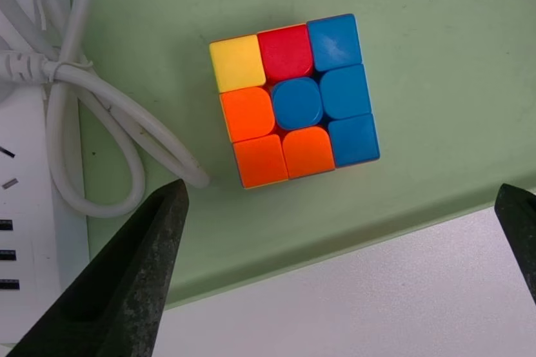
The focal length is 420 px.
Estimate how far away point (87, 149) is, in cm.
20.8
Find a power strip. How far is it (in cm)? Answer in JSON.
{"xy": [15, 232], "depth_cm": 18.3}
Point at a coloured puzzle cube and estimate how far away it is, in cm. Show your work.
Location: (290, 74)
Edges: (281, 28), (312, 174)
Apparent span = √((312 - 281)² + (174 - 28)²) = 149 px
Real span ≈ 5.5 cm
Distance = focal length × real span / apparent span = 420 × 5.5 / 149 = 15.5 cm
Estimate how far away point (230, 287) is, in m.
0.22
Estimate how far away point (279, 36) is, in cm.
15.1
